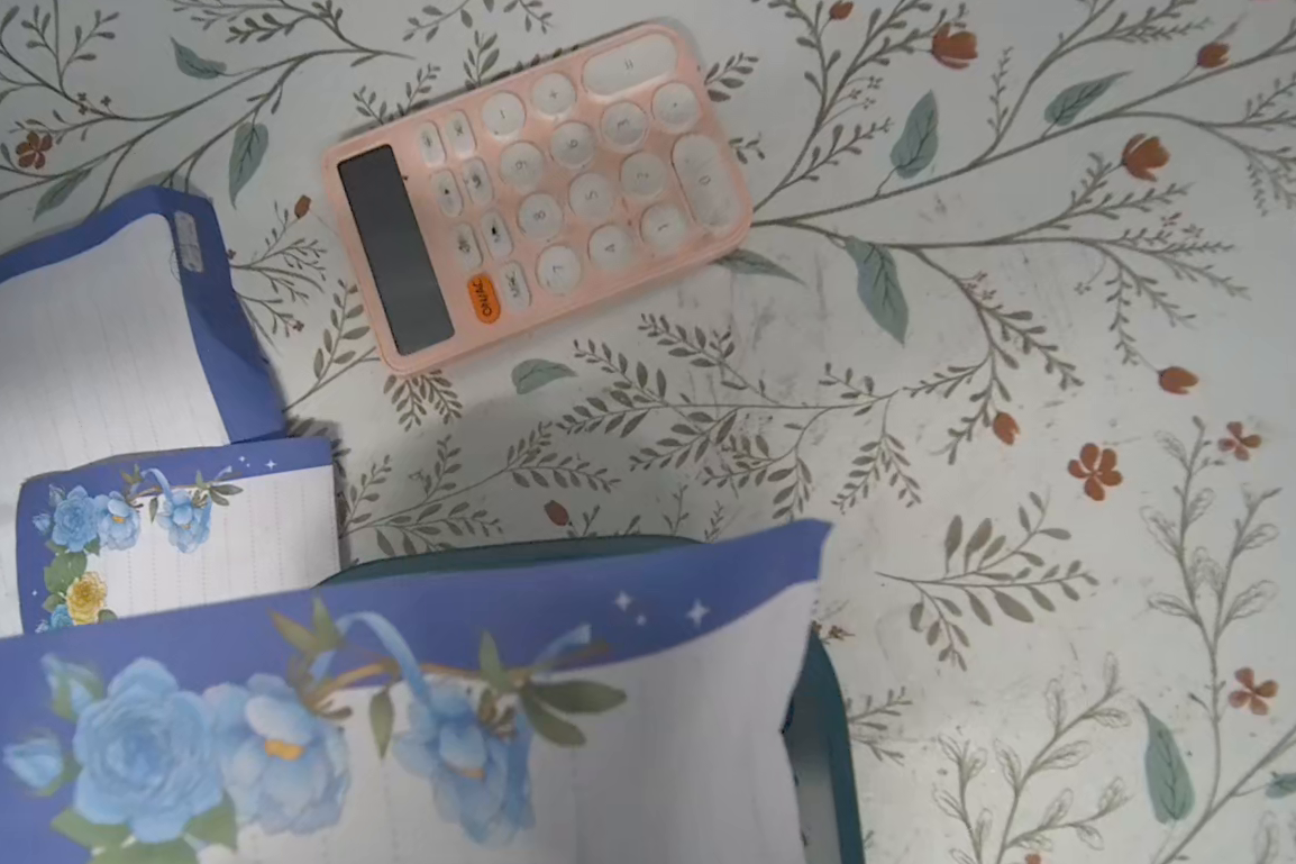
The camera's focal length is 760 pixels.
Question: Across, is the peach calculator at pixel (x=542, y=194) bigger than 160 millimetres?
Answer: no

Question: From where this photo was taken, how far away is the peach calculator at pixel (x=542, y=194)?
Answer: roughly 268 millimetres

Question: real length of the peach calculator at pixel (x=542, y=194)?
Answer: roughly 139 millimetres

